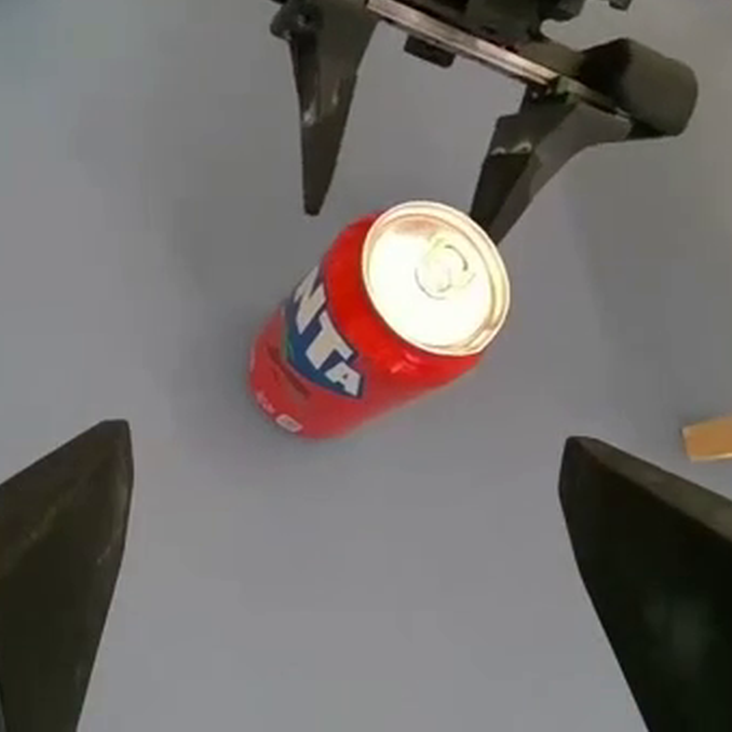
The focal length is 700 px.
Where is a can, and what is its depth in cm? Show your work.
Pixel: (383, 324)
Edges: (336, 239), (412, 399)
Size in pixels = sqrt((412 - 336)^2 + (399 - 239)^2) = 177 px
Real size ≈ 6.3 cm
Distance = focal length * real size / size in pixels = 700 * 6.3 / 177 = 24.9 cm
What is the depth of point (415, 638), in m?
0.31
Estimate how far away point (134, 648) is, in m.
0.28
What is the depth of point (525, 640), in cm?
33.0
